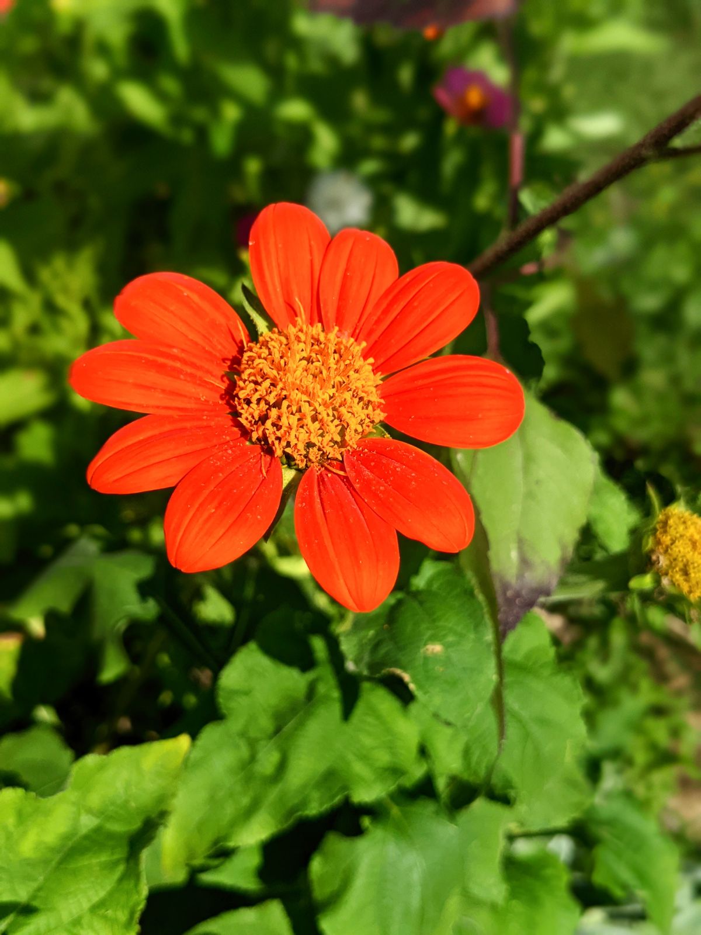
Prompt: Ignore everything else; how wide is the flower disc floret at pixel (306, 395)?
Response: approximately 2.3 cm

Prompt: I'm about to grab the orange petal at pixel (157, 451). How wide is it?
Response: approximately 1.2 cm

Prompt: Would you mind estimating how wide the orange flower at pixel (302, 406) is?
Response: approximately 7.7 cm

